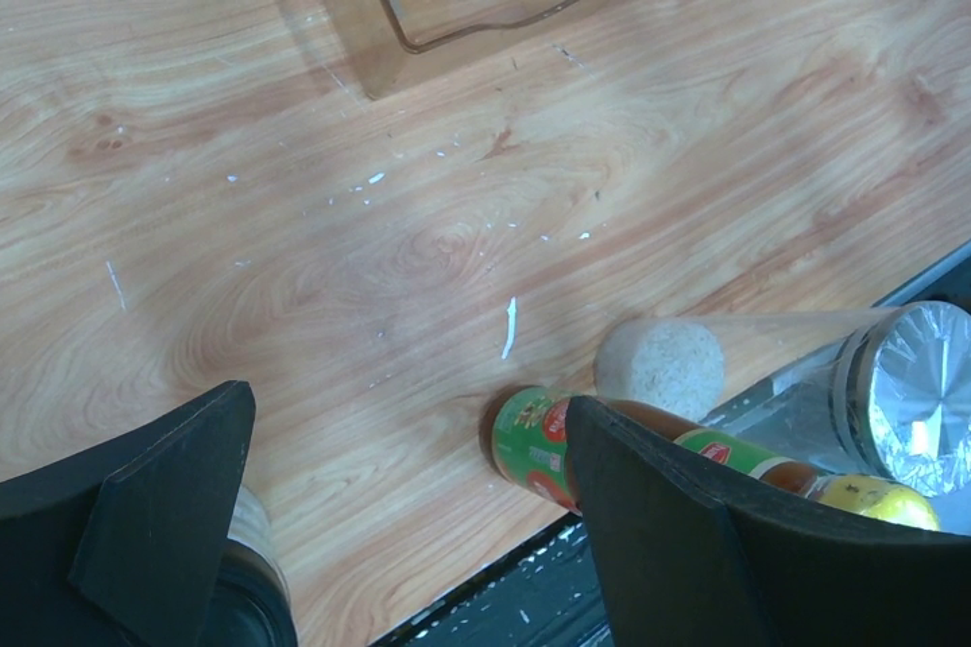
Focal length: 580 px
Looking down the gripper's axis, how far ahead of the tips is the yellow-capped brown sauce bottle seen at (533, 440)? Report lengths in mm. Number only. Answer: 48
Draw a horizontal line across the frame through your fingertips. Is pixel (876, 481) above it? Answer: no
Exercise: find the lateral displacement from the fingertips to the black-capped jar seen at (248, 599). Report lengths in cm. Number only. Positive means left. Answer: 4.6
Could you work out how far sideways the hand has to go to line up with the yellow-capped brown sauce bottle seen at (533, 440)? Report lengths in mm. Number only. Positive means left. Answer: -55
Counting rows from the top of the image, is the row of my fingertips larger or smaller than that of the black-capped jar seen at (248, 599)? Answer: smaller
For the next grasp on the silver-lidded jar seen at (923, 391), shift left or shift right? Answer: right
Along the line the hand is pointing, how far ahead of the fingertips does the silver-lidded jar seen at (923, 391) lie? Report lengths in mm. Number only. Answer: 32
